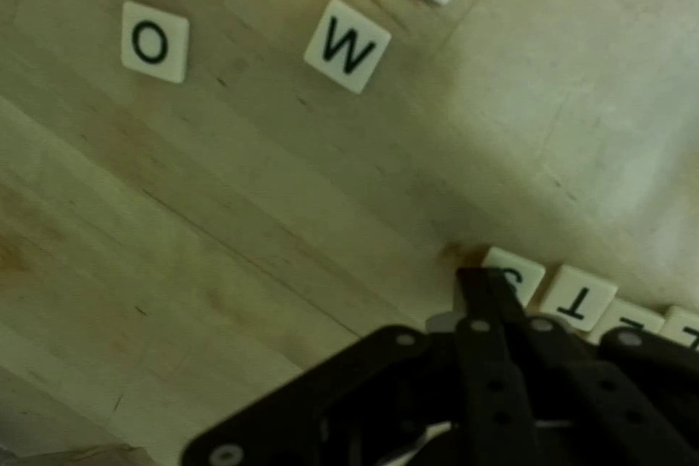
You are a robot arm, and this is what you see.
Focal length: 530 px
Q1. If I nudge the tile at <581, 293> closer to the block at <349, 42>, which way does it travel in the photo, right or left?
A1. left

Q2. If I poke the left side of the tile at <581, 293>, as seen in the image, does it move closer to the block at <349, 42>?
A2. no

